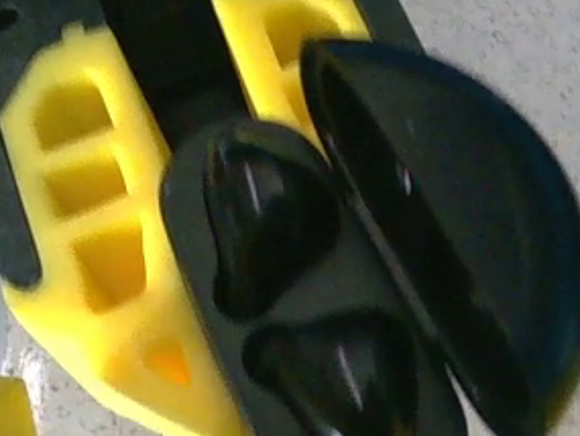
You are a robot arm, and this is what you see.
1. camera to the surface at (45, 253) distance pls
It's roughly 10.6cm from the lens.
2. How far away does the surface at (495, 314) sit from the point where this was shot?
Looks like 7.2cm.
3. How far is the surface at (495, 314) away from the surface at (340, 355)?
Approximately 1.7cm.
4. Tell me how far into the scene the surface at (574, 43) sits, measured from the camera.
39.3cm or so.
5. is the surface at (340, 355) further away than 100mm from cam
no
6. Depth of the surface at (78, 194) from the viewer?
Close to 11.2cm.
